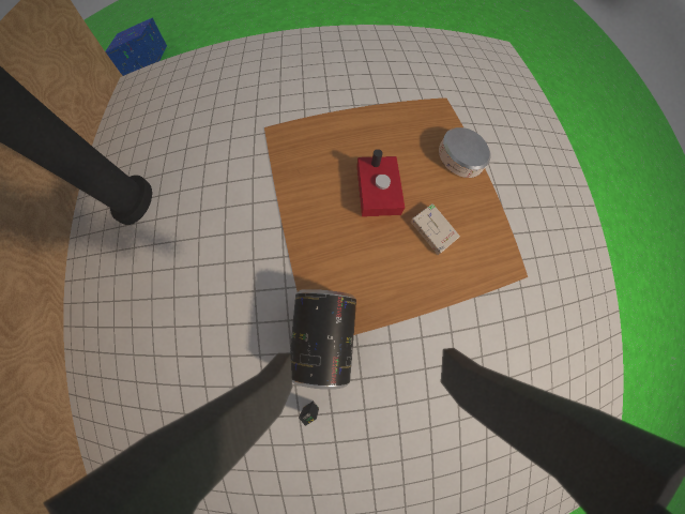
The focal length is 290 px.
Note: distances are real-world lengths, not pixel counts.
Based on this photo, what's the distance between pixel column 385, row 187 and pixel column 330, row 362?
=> 9.5 inches
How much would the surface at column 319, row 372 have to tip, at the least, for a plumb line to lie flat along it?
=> 87°
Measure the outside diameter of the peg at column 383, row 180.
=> 0.8 inches
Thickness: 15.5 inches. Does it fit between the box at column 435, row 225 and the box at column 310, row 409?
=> No
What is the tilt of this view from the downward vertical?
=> 14°
